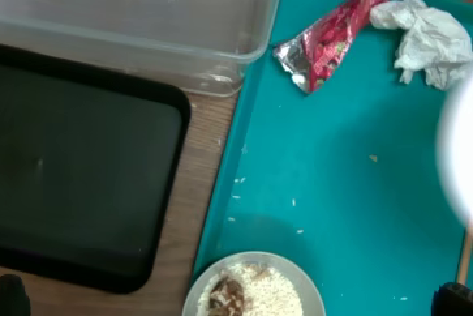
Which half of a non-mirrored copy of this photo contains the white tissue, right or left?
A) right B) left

A) right

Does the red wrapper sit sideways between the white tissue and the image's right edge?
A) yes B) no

B) no

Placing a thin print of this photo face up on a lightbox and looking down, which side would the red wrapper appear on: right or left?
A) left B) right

B) right

